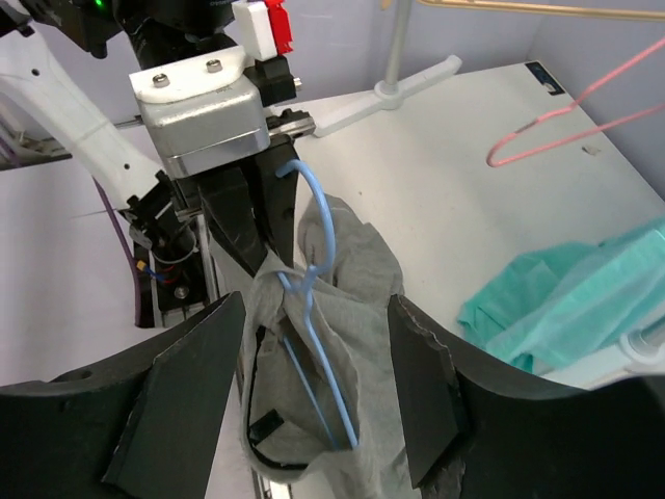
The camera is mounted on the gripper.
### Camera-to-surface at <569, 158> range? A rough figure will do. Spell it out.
seventy-two centimetres

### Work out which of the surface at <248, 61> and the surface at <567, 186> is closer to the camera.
the surface at <248, 61>

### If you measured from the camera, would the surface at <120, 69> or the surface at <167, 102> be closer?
the surface at <167, 102>

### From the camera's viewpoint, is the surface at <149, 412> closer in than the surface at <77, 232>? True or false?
true

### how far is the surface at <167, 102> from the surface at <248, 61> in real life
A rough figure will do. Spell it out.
three centimetres

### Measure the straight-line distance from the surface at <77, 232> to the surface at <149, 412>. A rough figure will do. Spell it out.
sixty-nine centimetres

